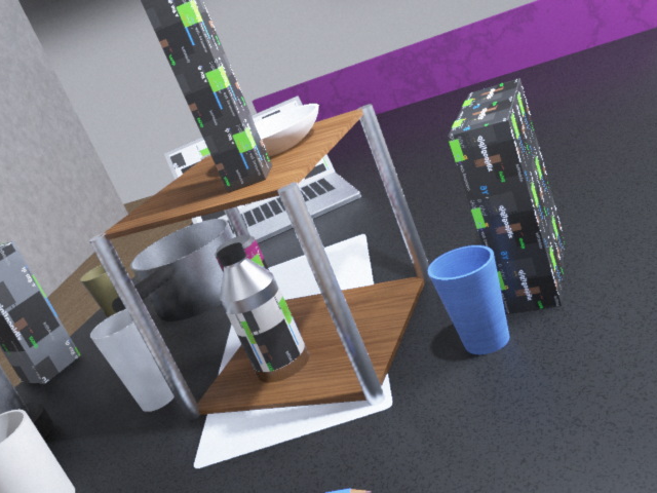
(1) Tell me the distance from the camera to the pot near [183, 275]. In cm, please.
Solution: 102.1
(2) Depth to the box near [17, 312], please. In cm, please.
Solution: 100.0
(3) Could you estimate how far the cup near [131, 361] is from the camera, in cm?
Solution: 79.1
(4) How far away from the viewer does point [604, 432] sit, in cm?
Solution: 52.6
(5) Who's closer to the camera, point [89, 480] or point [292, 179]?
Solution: point [292, 179]
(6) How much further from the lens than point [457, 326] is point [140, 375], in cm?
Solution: 12.6
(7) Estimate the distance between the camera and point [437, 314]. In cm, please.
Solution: 78.0
